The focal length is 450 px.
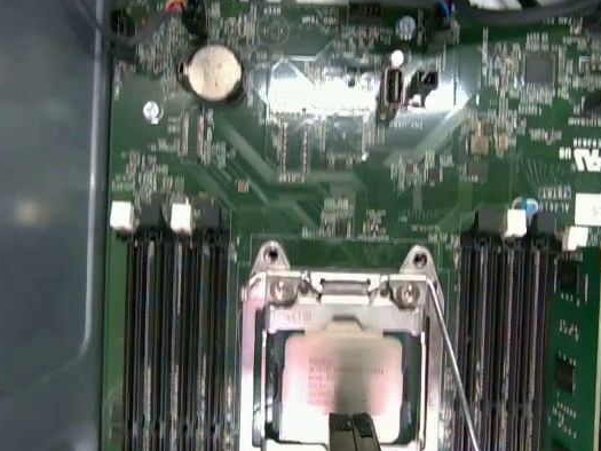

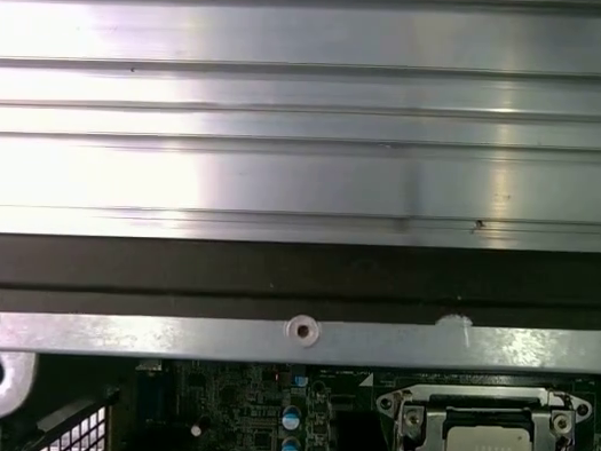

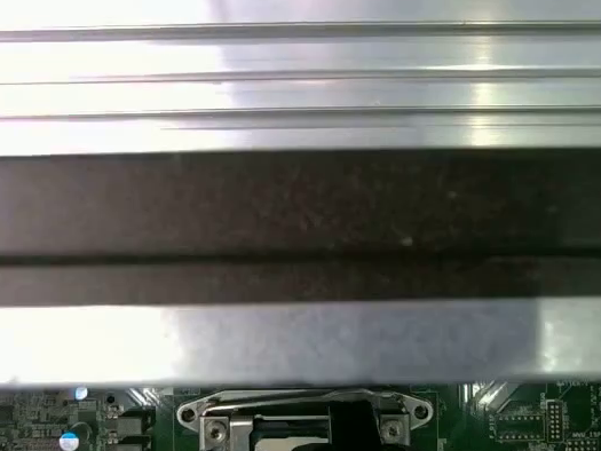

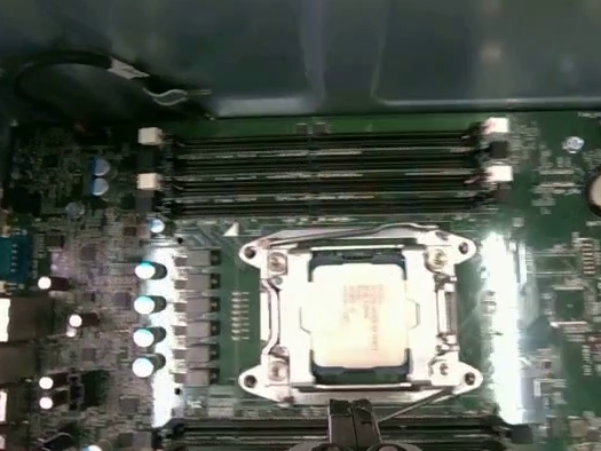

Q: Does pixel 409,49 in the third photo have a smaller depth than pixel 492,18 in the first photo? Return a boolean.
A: false
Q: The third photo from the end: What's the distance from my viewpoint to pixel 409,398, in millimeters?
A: around 208 millimetres
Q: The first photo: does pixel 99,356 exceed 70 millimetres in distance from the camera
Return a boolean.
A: true
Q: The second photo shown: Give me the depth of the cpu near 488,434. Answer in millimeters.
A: around 199 millimetres
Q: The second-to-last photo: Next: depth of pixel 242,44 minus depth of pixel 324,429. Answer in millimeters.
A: around 41 millimetres
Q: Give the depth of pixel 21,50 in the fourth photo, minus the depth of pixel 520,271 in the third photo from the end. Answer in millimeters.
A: 92 millimetres
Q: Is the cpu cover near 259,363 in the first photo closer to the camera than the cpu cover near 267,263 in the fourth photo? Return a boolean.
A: true
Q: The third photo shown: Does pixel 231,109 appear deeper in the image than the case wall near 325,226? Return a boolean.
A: true
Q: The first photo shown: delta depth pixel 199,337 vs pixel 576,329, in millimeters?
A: around 25 millimetres
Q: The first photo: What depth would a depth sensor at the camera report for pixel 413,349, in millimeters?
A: around 163 millimetres
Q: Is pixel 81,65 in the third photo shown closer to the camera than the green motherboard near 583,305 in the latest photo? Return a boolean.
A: false
